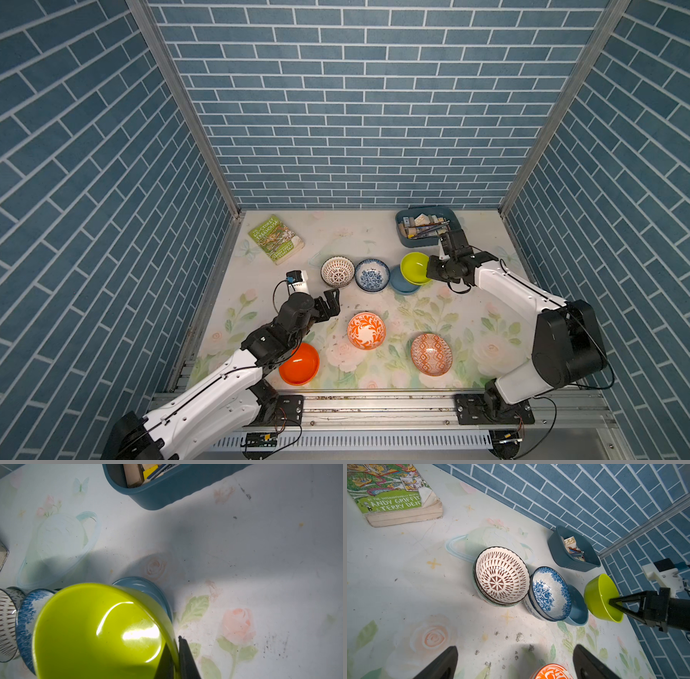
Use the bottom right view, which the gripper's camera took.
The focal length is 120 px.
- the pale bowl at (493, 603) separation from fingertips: 12.1 centimeters
